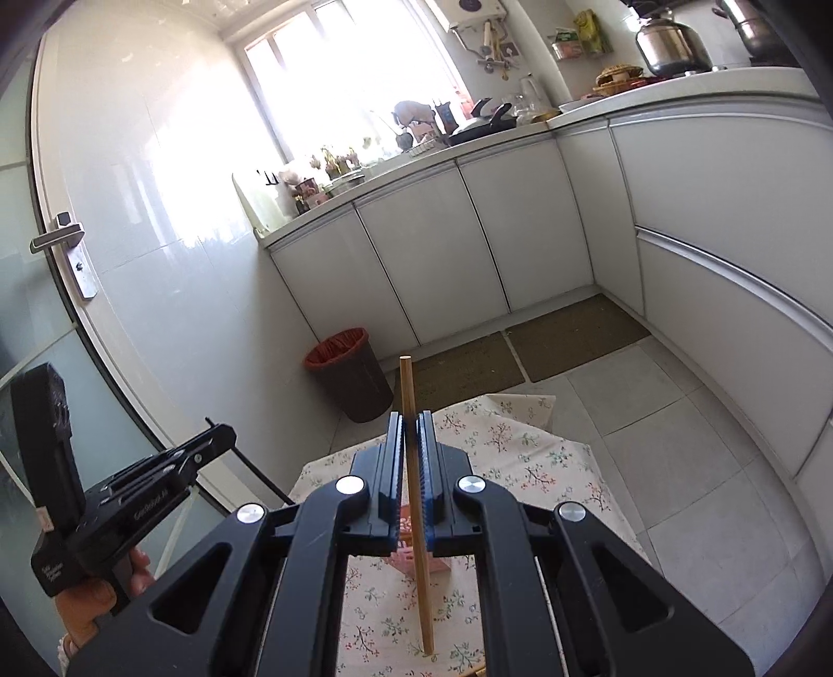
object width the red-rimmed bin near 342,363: 22.1 cm
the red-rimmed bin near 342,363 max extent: 36.7 cm
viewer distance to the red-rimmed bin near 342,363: 107.4 cm
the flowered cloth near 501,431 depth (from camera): 54.4 cm
